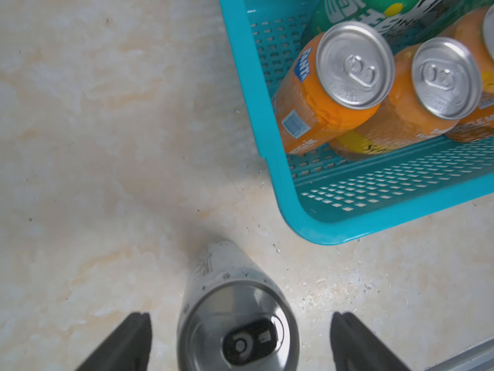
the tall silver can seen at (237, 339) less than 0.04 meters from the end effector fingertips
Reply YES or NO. YES.
